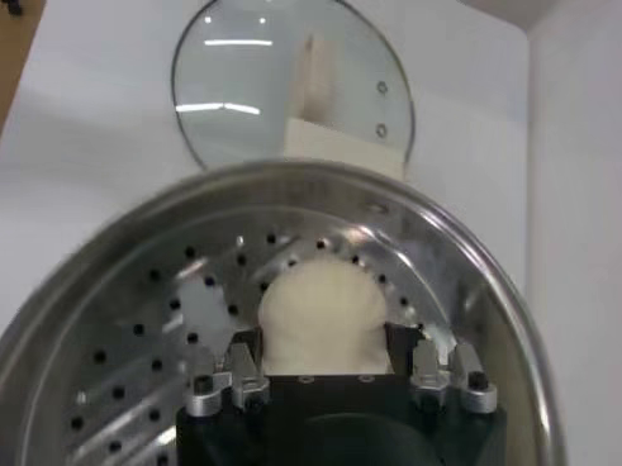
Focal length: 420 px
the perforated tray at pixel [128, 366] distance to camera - 23.8 centimeters.
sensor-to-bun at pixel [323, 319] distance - 22.9 centimeters.
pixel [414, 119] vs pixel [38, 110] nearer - Pixel [38, 110].
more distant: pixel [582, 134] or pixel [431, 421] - Pixel [582, 134].
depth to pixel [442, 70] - 55.6 centimeters.
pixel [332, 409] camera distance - 14.5 centimeters.
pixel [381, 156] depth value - 26.5 centimeters.
